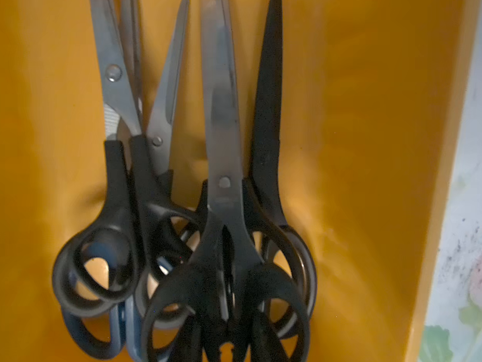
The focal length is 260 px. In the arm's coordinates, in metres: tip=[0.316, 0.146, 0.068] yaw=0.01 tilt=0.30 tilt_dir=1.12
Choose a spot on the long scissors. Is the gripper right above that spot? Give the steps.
Long scissors: pixel (225, 283)
Where the gripper would land: (220, 323)
Offset right in the image ~ 0.003 m
Offset up in the image ~ 0.008 m
Image right, in the arm's axes = (cos(yaw), sin(yaw)) = (cos(0.01), sin(0.01)) = (1.000, 0.010)
Image up, in the arm's axes = (-sin(yaw), cos(yaw)) = (-0.010, 1.000)
Move = offset right * image right + offset up * image up = 0.003 * (1.000, 0.010) + 0.008 * (-0.010, 1.000) = (0.003, 0.008) m
Goal = tip + move = (0.316, 0.146) + (0.003, 0.008) = (0.319, 0.154) m
Length of the move = sqrt(0.003**2 + 0.008**2) = 0.009 m
Lined up (within 0.02 m)? 0.009 < 0.02, so yes
